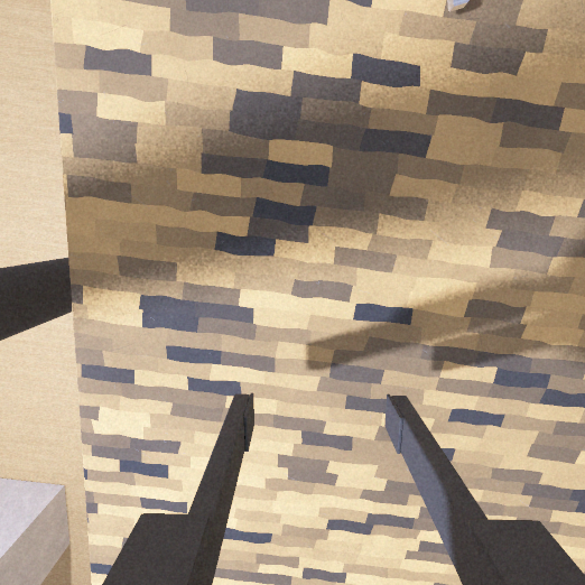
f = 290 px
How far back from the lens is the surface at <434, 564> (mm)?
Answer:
About 199 millimeters.
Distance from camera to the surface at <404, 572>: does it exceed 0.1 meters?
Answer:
Yes.
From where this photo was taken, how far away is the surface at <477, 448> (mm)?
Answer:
About 176 millimeters.
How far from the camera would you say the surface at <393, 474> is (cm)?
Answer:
About 18.2 centimeters.
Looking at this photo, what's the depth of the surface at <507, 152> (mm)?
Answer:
About 136 millimeters.
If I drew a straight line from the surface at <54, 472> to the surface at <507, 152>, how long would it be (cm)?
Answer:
About 173.4 centimeters.
